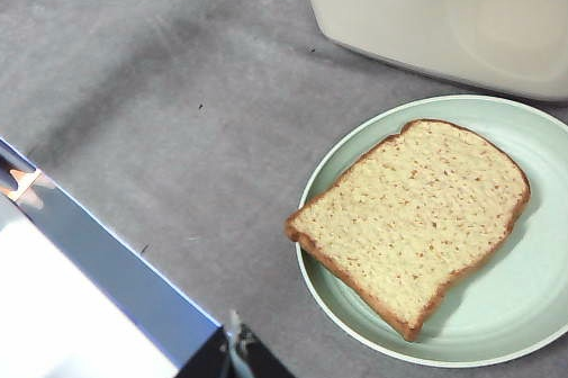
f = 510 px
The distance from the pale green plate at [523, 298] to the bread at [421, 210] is 3.2 in.
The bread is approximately 5.6 in in width.
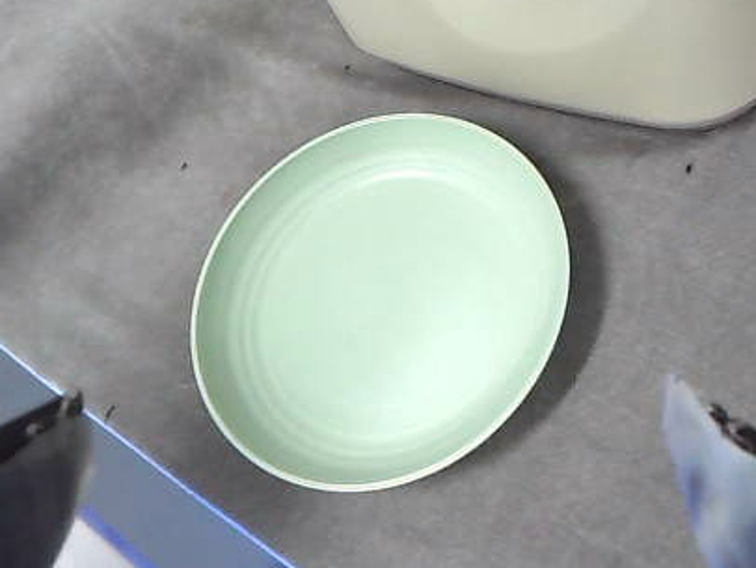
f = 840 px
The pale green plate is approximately 7.7 in in width.
